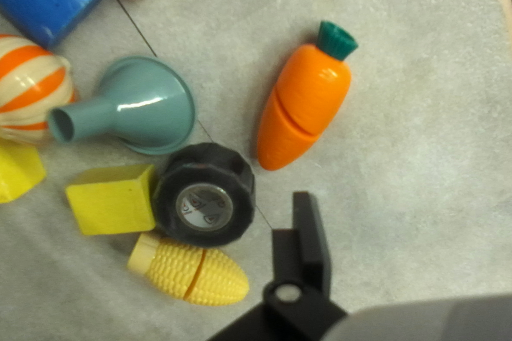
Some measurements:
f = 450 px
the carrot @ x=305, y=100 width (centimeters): 3
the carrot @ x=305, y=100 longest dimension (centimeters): 8
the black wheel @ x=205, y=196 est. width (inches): 2
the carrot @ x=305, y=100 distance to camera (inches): 8
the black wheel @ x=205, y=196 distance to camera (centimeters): 24
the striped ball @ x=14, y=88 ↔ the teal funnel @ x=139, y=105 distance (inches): 2
